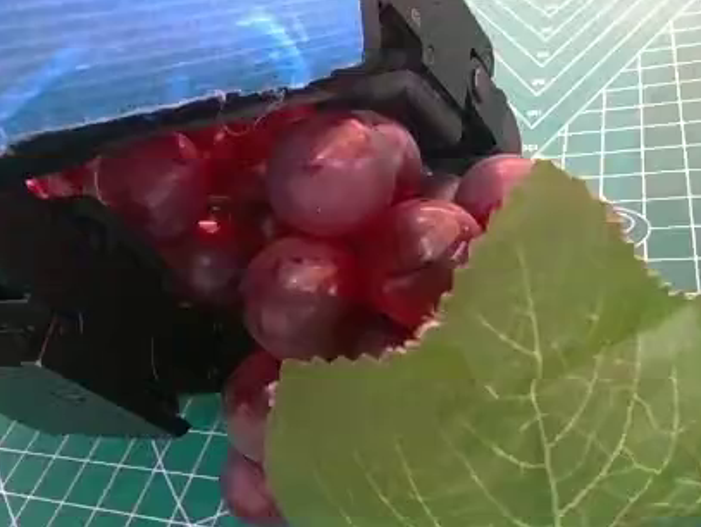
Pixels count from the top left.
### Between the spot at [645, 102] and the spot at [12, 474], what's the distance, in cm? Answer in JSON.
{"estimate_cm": 18.2}

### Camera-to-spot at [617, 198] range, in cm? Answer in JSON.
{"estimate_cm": 15.6}

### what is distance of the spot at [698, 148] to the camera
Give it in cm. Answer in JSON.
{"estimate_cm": 16.0}

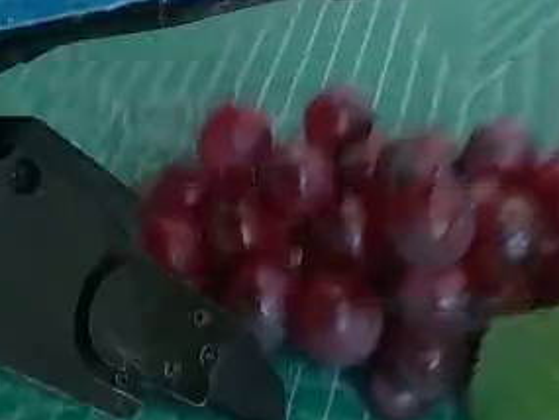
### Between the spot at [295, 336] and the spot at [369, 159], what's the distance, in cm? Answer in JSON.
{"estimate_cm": 4.2}

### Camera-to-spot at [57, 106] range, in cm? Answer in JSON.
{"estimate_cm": 27.1}

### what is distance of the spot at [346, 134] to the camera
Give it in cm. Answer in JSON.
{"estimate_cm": 18.0}

